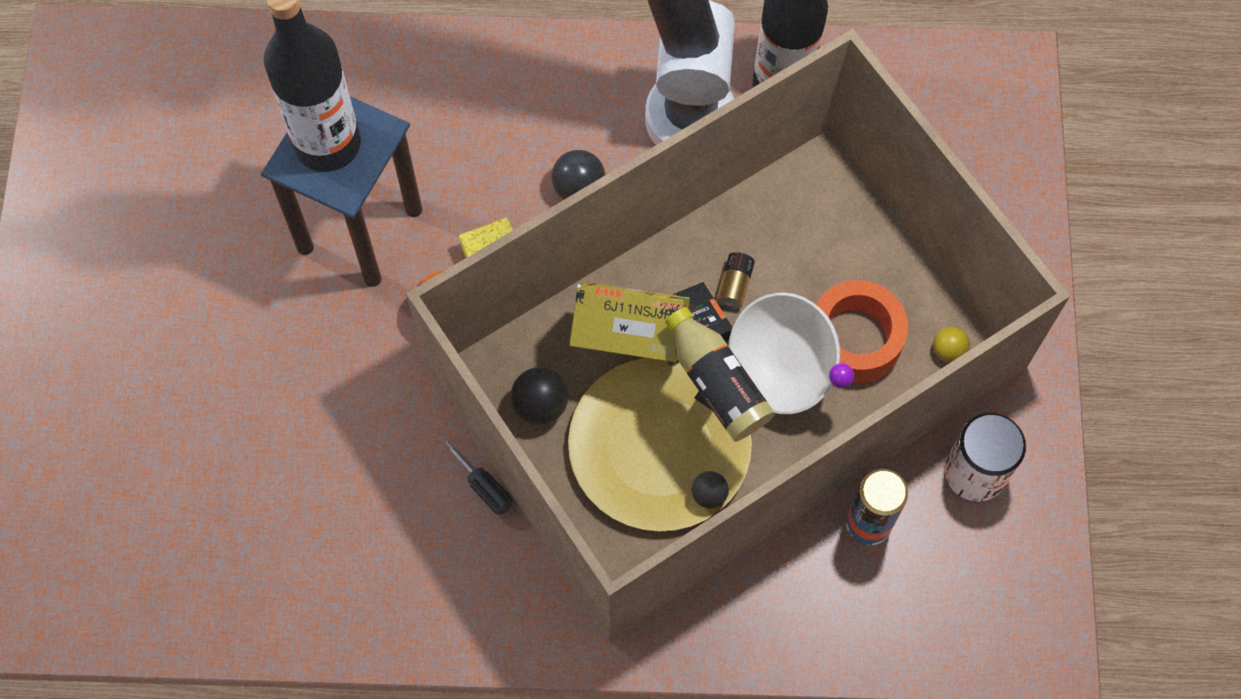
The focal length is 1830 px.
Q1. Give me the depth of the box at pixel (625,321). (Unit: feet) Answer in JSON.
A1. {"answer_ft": 6.8}

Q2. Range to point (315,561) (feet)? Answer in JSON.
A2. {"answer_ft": 6.9}

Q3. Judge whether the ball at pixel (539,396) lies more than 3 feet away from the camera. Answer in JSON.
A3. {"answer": true}

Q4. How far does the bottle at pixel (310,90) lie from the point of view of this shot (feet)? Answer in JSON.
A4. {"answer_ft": 6.1}

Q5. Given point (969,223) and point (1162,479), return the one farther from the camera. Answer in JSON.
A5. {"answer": "point (1162,479)"}

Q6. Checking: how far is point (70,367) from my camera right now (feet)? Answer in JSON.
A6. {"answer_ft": 7.2}

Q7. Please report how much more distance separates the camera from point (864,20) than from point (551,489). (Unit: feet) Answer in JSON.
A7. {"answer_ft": 3.8}

